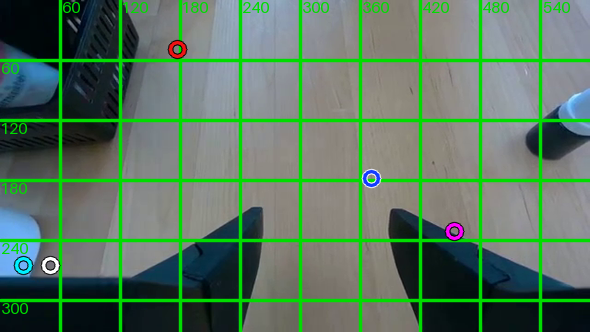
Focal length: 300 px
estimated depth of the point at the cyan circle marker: 0.152 m
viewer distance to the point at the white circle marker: 0.161 m
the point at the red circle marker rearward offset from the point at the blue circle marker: 0.057 m
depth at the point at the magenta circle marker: 0.140 m
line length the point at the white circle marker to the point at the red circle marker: 0.156 m
